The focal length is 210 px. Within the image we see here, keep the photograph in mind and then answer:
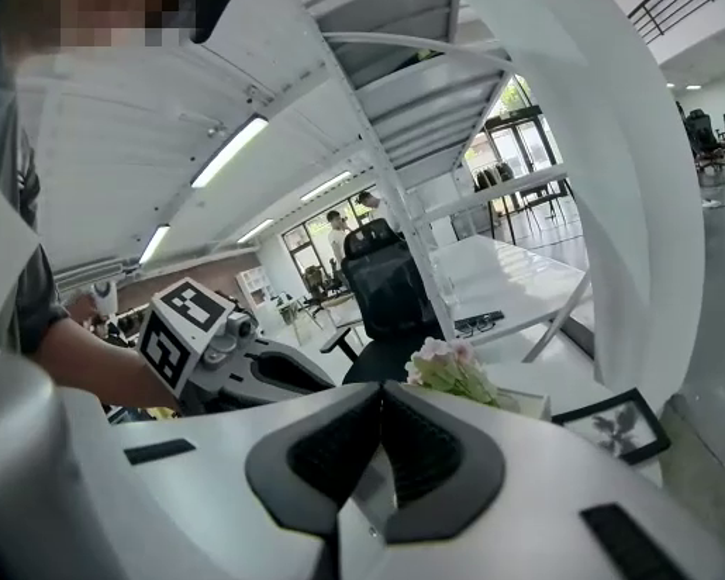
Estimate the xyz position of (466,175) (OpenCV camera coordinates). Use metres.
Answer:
(2.435, -2.733, 4.266)

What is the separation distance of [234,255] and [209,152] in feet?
10.984

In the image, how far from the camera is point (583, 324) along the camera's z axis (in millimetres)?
701

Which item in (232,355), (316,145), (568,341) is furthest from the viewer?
(316,145)

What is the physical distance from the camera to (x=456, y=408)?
7.4 centimetres

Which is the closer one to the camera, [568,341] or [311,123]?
[568,341]

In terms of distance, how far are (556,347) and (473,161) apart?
5.037 meters

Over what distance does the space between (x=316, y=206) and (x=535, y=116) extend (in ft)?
19.938

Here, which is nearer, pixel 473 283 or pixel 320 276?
pixel 473 283

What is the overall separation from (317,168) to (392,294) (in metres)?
3.527

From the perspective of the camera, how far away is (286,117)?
2134 mm

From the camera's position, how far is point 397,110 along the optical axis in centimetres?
64.2

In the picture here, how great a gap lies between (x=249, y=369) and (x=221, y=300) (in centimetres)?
7.8

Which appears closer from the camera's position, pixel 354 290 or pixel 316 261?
pixel 354 290

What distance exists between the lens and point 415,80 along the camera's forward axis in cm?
47.2

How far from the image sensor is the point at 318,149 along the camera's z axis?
323.8 cm

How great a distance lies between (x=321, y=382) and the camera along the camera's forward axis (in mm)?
218

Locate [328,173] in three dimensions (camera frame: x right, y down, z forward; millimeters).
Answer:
(-720, -2326, 3943)

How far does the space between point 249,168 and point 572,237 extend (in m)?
4.606

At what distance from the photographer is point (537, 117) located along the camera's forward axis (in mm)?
3339

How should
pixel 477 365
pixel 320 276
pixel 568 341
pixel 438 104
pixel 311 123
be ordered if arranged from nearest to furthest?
pixel 477 365 < pixel 438 104 < pixel 568 341 < pixel 311 123 < pixel 320 276

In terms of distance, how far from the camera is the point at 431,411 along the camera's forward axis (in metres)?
0.075

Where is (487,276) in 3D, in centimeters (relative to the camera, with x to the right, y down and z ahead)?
(66.2, -6.6, 100.8)
